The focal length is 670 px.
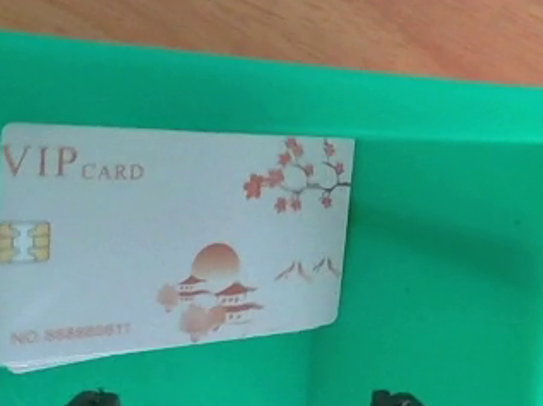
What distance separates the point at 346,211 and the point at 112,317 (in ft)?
0.223

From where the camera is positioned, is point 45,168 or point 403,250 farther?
point 403,250

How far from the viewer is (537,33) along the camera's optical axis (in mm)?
229

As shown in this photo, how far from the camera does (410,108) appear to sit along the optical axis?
107mm

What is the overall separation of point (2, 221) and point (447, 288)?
0.324ft

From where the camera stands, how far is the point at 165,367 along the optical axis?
176 mm

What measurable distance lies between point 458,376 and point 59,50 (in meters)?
0.115

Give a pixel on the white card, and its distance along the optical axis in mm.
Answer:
(170,238), 158 mm

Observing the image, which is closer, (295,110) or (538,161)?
(295,110)

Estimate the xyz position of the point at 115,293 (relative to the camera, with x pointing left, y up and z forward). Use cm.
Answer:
(3.6, -2.1, 15.4)

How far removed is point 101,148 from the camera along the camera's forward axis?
0.145 metres

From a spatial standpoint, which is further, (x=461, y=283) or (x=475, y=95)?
(x=461, y=283)

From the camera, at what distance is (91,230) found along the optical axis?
0.148m

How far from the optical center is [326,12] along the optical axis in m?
0.187

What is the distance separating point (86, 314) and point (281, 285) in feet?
0.169

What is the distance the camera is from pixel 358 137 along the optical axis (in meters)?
0.103

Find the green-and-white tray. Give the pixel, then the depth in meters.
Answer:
(470, 302), 0.148 meters

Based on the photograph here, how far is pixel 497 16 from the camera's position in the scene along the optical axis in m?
0.219

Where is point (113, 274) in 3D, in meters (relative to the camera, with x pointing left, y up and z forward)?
(0.036, -0.016, 0.153)
